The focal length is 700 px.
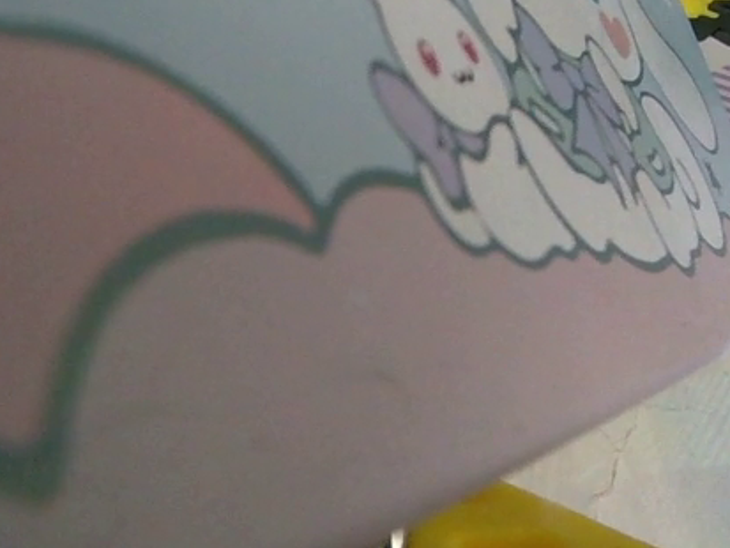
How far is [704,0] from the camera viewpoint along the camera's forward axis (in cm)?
15.8

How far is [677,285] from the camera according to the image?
86 mm

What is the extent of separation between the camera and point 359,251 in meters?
0.05

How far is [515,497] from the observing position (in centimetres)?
7.8

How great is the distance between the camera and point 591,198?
75 millimetres

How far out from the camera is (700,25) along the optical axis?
17.4 centimetres

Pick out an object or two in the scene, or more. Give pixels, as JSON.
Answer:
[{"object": "tin", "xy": [156, 159]}]

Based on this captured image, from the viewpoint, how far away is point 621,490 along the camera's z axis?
0.22m

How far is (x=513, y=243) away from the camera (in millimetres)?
62
